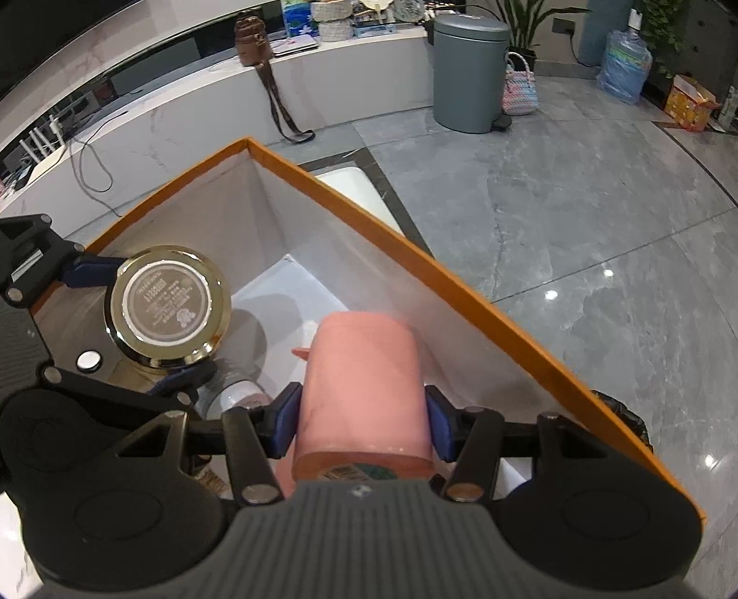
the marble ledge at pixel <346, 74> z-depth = 99.4 cm
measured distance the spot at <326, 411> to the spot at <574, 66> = 213.2 cm
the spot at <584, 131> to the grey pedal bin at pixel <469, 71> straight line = 60.3 cm
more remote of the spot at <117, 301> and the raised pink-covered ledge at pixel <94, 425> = not in view
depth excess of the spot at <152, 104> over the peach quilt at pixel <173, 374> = no peach quilt in view
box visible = yes
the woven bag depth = 103.7 cm
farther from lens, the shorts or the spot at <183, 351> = not visible
